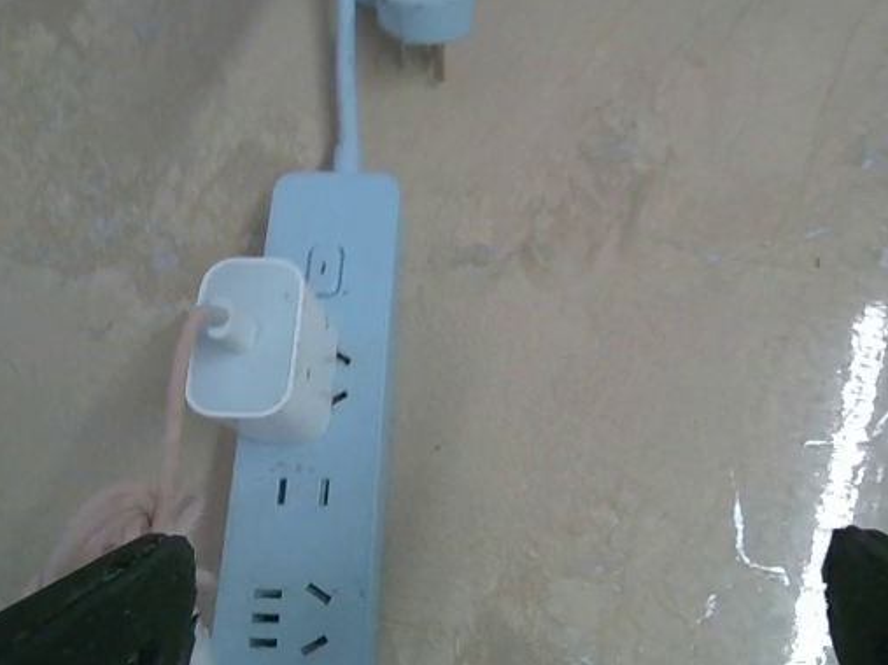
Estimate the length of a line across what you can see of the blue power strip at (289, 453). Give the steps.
True size ≈ 4.5 cm
Endpoints: (236, 448), (386, 463)
Size in the image = sqrt((386 - 236)^2 + (463 - 448)^2) = 151 px
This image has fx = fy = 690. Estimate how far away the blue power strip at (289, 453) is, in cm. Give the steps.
Distance from the camera = focal length * true size / size in the image = 690 * 4.5 / 151 = 20.6 cm
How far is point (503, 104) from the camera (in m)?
0.279
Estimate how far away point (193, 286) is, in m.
0.251
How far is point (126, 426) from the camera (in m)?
0.234
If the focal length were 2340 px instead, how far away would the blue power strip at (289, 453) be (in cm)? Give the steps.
Distance from the camera = focal length * true size / size in the image = 2340 * 4.5 / 151 = 69.7 cm
